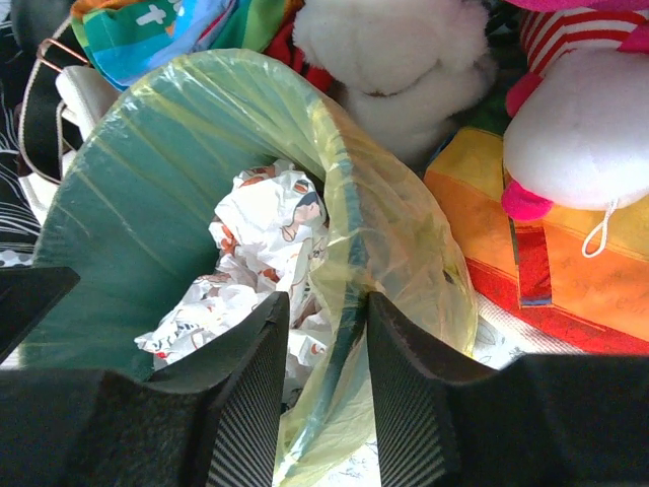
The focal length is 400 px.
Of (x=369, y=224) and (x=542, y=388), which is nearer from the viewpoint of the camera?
(x=542, y=388)

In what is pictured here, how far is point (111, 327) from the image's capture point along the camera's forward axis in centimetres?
28.6

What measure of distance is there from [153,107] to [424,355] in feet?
0.783

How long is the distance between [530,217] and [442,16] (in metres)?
0.162

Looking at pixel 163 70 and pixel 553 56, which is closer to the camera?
pixel 163 70

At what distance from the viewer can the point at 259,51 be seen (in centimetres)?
39.4

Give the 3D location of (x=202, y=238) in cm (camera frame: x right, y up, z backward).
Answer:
(-10.3, 0.9, -32.9)

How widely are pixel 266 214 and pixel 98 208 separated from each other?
127 mm

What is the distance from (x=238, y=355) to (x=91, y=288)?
244 millimetres

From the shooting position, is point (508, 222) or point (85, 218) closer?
point (85, 218)

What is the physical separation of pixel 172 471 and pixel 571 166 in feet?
0.978

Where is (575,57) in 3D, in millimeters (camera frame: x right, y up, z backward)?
(176, 135, -274)

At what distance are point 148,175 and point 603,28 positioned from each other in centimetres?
33.6

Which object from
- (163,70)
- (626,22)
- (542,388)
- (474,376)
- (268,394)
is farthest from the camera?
(626,22)

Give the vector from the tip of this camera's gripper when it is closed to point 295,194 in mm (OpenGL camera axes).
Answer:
(-19, 52, -94)

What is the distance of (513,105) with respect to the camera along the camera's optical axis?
1.087 feet

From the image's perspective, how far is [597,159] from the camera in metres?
0.254

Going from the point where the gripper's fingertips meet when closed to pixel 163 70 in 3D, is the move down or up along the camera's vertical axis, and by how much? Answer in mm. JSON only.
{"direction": "up", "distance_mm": 123}

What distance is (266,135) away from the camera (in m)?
0.257

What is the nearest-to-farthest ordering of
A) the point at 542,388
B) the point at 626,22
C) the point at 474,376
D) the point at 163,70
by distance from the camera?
1. the point at 542,388
2. the point at 474,376
3. the point at 163,70
4. the point at 626,22

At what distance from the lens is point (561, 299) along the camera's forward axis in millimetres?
295

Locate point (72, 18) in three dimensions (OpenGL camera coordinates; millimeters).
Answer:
(-242, 220, -372)

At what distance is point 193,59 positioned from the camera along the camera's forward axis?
219 mm

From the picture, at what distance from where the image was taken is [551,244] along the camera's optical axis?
309 millimetres

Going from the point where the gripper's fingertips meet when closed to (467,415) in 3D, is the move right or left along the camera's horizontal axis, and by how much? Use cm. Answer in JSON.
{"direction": "right", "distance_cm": 1.7}

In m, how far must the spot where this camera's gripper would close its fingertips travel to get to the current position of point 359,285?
0.017

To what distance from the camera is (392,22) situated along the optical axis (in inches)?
10.37
